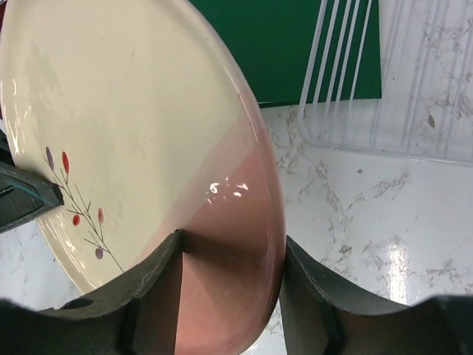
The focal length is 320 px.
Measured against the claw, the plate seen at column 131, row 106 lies left.
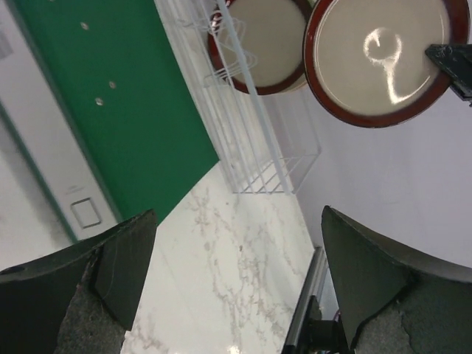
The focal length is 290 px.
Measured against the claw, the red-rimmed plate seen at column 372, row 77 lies right.
